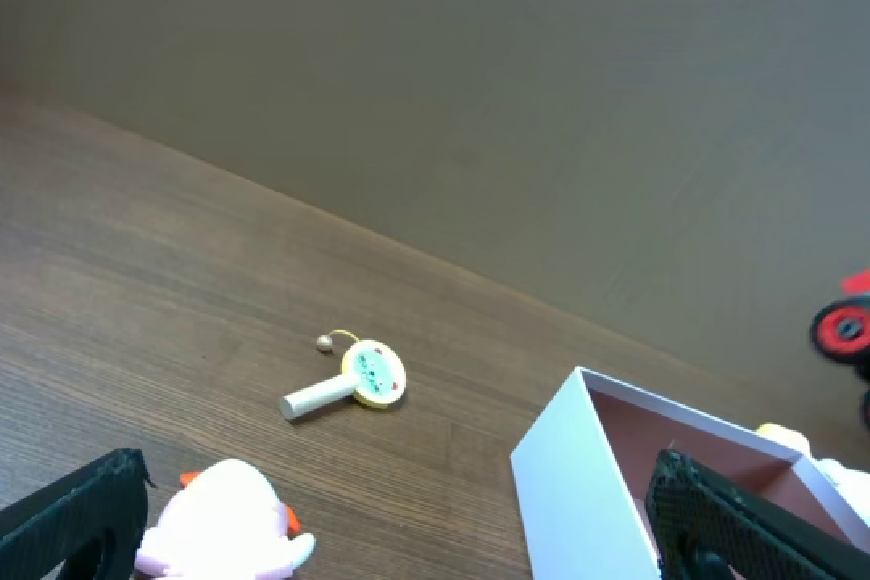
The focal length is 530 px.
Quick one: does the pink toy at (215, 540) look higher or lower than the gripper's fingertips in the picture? lower
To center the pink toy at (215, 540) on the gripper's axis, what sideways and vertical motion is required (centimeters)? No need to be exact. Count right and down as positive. (-7, 11)
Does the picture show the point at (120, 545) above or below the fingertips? below
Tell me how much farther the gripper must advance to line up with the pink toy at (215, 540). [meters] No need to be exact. 0.07
